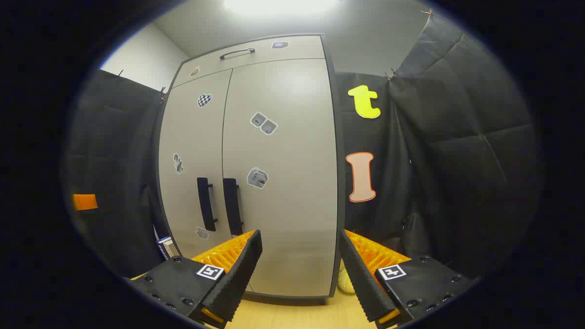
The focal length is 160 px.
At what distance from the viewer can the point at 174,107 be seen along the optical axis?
365 millimetres

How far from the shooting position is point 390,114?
0.843 m

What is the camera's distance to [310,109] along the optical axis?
318 millimetres

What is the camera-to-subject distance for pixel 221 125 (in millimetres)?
340

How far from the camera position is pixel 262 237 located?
324mm

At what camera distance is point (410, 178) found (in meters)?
0.743

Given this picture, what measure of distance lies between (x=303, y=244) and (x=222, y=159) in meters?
0.290

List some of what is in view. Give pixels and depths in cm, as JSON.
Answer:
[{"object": "shoe cabinet", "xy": [280, 182], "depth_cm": 32.2}]

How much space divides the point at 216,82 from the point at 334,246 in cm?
57.1

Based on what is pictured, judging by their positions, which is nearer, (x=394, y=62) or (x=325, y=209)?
(x=325, y=209)

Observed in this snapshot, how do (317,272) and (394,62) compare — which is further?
(394,62)

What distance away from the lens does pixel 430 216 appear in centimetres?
54.1

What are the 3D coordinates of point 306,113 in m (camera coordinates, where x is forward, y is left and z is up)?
(0.319, -0.030, 0.125)

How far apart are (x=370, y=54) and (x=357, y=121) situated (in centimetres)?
84.1

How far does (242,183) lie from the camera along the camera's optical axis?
0.331m

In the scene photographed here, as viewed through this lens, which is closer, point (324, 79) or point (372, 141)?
point (324, 79)

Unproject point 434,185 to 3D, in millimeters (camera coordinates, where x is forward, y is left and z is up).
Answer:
(513, -671, -111)

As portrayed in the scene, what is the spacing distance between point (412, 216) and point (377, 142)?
582mm
